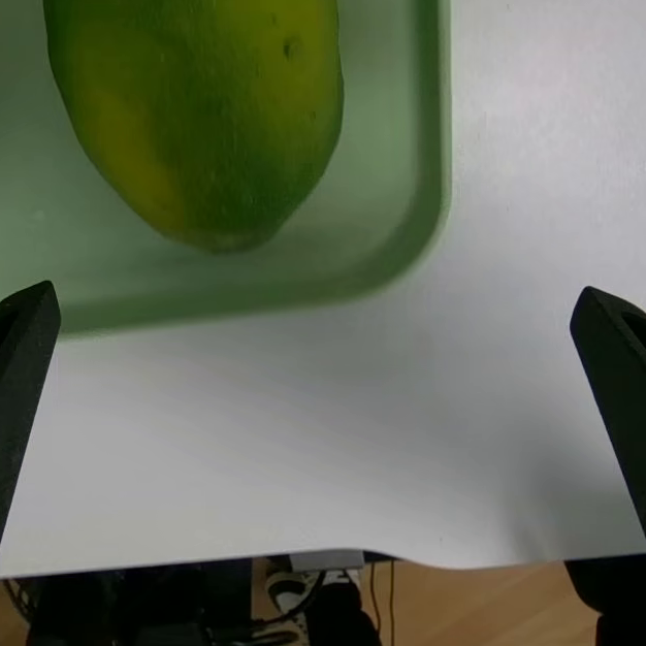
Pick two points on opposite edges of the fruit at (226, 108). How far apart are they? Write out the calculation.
Actual size ≈ 5.8 cm
Endpoints: (66, 108), (343, 108)
Apparent size = 343 - 66 = 277 px
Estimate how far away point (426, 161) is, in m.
0.195
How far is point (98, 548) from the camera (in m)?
0.308
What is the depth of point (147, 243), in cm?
21.5
